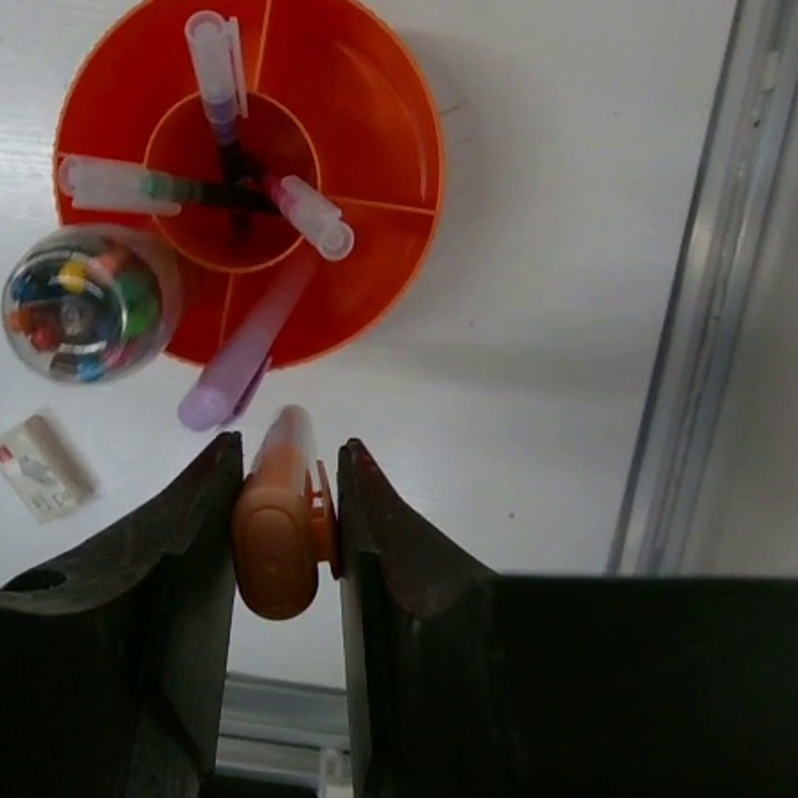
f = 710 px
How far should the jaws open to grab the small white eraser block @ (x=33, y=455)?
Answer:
Best guess: 3.7 centimeters.
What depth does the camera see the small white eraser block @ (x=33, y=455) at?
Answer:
38.4 centimeters from the camera.
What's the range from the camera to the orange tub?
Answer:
I'd say 32.0 centimeters.
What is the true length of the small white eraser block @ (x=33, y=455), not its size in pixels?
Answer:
It comes to about 5.5 centimeters.
